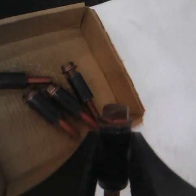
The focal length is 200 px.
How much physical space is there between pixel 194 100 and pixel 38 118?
0.776ft

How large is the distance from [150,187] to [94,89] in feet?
0.66

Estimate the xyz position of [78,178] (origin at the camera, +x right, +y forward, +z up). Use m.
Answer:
(-0.007, 0.072, -0.028)

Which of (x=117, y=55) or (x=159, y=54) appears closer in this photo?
(x=117, y=55)

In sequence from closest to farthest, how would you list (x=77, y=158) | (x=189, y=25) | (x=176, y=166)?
1. (x=77, y=158)
2. (x=176, y=166)
3. (x=189, y=25)

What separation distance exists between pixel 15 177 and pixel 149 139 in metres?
0.17

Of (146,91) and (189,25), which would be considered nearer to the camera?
(146,91)

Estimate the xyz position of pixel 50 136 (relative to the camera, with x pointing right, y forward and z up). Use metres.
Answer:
(-0.053, 0.234, -0.044)

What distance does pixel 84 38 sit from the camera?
270 millimetres

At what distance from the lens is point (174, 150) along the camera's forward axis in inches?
11.34

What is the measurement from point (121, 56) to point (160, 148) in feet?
0.46

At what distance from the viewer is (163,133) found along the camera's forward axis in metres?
0.29

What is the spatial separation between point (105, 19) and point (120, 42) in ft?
0.13

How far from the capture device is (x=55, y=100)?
0.23 meters

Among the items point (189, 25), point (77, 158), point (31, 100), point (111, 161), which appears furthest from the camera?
point (189, 25)

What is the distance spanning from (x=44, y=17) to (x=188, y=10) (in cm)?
26.8

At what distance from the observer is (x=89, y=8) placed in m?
0.24

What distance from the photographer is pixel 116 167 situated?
0.352 feet

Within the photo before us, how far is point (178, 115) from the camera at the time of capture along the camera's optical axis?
0.991 ft

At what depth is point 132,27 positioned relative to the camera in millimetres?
306

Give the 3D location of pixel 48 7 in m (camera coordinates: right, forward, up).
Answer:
(-0.064, 0.266, 0.119)

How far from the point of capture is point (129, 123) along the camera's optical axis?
4.18 inches

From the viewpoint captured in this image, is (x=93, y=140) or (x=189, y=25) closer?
(x=93, y=140)
